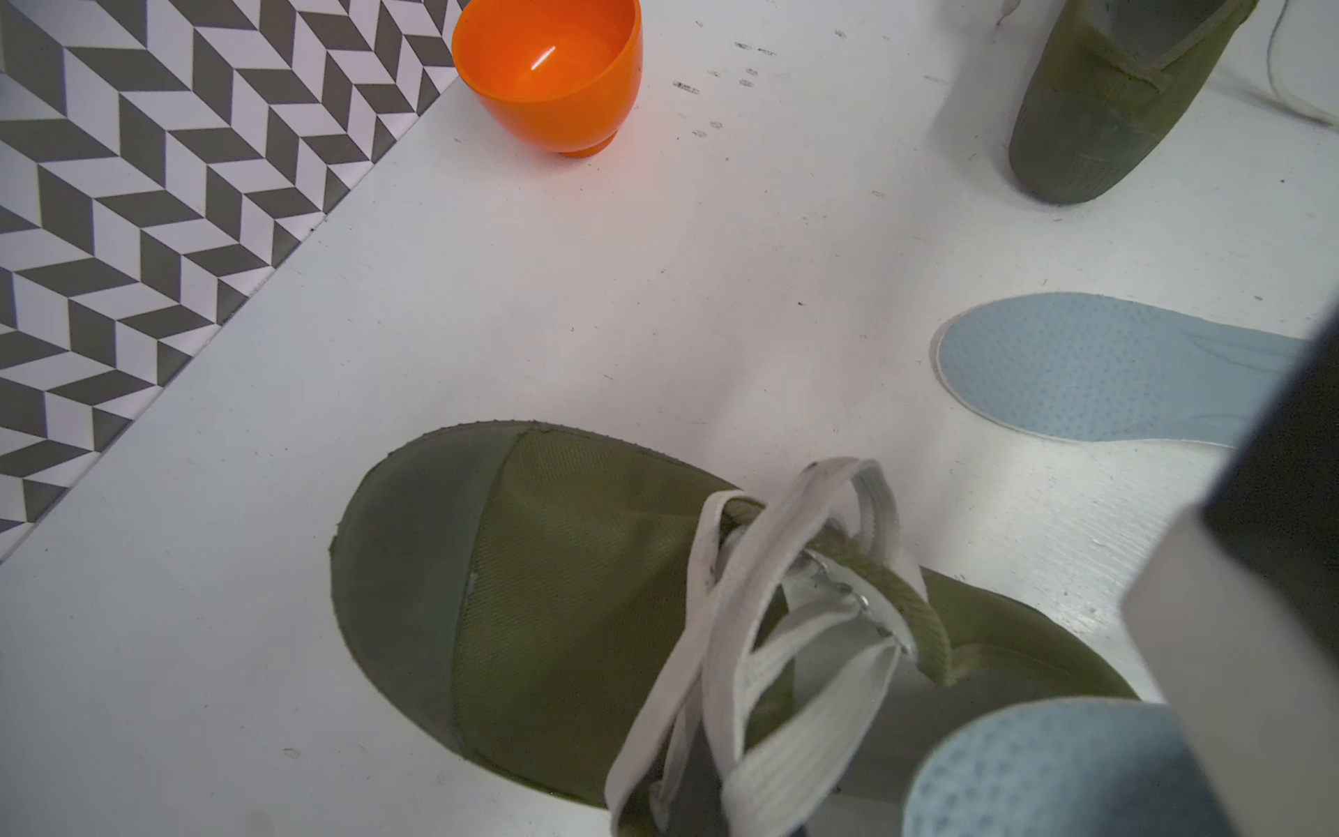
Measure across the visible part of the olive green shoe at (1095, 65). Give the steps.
True span ≈ 7.2 cm
Edges: (1050, 35), (1178, 119)
Span in the image = √((1178 - 1050)² + (119 - 35)²) = 153 px
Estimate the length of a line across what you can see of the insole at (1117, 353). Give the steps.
True span ≈ 7.1 cm
Edges: (1105, 440), (1125, 301)
Span in the image = √((1125 - 1105)² + (440 - 301)²) = 140 px
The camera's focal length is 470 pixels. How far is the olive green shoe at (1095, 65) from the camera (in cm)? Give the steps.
Depth = focal length × true span / span in the image = 470 × 7.2 / 153 = 22.1 cm
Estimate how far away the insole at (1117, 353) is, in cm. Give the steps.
Depth = focal length × true span / span in the image = 470 × 7.1 / 140 = 23.8 cm
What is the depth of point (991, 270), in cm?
26.1
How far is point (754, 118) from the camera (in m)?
0.309
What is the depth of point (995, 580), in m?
0.217
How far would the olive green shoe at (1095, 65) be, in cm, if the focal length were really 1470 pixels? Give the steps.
Depth = focal length × true span / span in the image = 1470 × 7.2 / 153 = 69.2 cm
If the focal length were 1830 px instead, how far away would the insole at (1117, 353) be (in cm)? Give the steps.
Depth = focal length × true span / span in the image = 1830 × 7.1 / 140 = 92.8 cm
